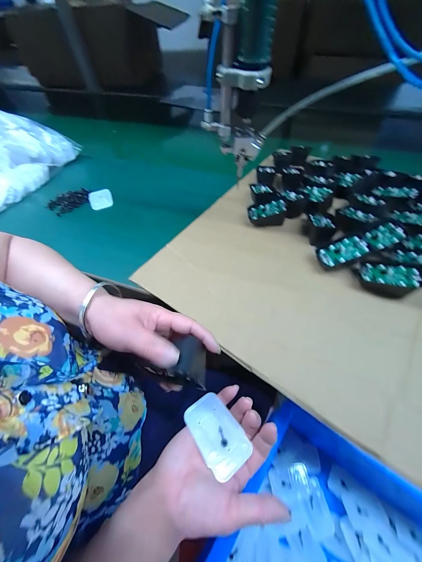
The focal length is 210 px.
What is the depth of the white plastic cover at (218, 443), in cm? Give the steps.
Endpoints: (193, 403), (239, 469)
True size ≈ 8.4 cm
Apparent size = √((239 − 193)² + (469 − 403)²) = 80 px
Distance from the camera = focal length × true size / apparent size = 210 × 8.4 / 80 = 22.1 cm
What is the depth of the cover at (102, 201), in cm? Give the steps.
Endpoints: (89, 203), (112, 197)
True size ≈ 5.4 cm
Apparent size = √((112 − 89)² + (203 − 197)²) = 24 px
Distance from the camera = focal length × true size / apparent size = 210 × 5.4 / 24 = 47.2 cm
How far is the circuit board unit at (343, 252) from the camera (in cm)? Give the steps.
Endpoints: (318, 261), (366, 242)
True size ≈ 7.8 cm
Apparent size = √((366 − 318)² + (261 − 242)²) = 52 px
Distance from the camera = focal length × true size / apparent size = 210 × 7.8 / 52 = 31.5 cm
